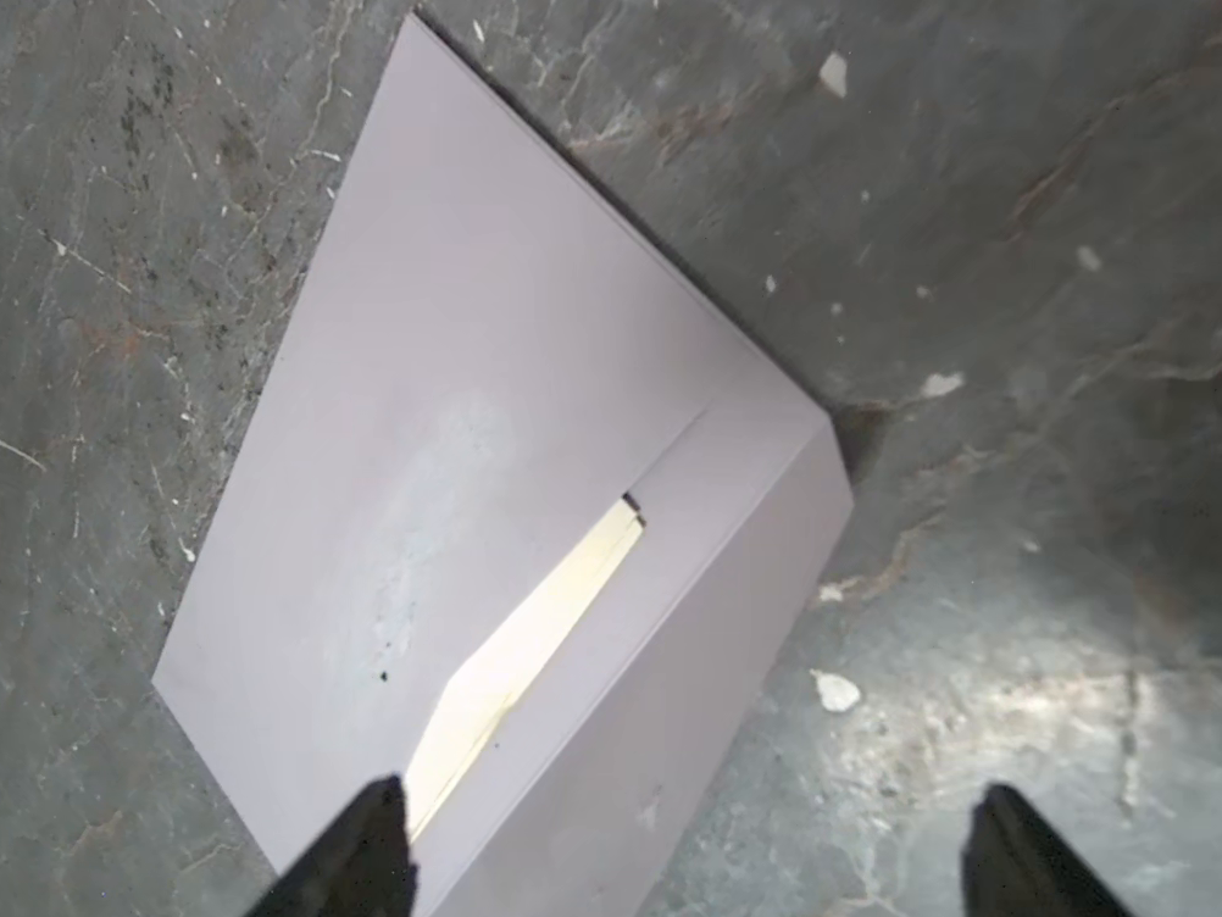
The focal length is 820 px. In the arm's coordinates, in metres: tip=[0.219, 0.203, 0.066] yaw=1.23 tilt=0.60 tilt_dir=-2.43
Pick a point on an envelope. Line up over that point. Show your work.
Envelope: at (457, 327)
Going straight down, the gripper lands at: (842, 613)
Offset right in the image ≈ -0.083 m
Offset up in the image ≈ 0.040 m
Image right, in the arm's axes = (cos(yaw), sin(yaw)) = (cos(1.23), sin(1.23)) = (0.334, 0.942)
Image up, in the arm's axes = (-sin(yaw), cos(yaw)) = (-0.942, 0.334)
Move = offset right × image right + offset up × image up = -0.083 × (0.334, 0.942) + 0.040 × (-0.942, 0.334) = (-0.065, -0.065) m
Target = tip + move = (0.219, 0.203) + (-0.065, -0.065) = (0.154, 0.138) m
Distance to move = √((-0.065)² + (-0.065)²) = 0.092 m
Lined up before moving (within 0.02 m)? 0.092 ≥ 0.02, so no
